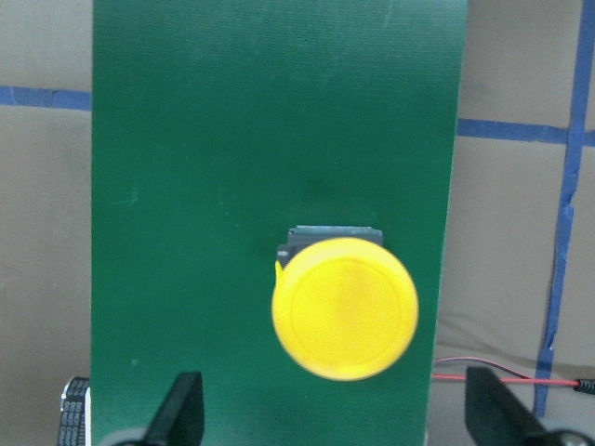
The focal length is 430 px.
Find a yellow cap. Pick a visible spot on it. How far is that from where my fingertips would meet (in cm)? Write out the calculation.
Where the fingertips would meet: at (331, 378), depth ≈ 16.0 cm
Yellow cap: at (344, 307), depth ≈ 13.8 cm
Forward = object depth - fingertip depth = 13.8 - 16.0 = -2.2 cm
Right of the fingertips ≈ 0.3 cm
Down from the fingertips ≈ -3.1 cm
Straight-line distance = √(forward² + right² + down²) = √((-2.2)² + 0.3² + (-3.1)²) = 3.8 cm
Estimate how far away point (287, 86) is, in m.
0.173
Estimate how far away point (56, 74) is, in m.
0.240
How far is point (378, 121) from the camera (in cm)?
17.6
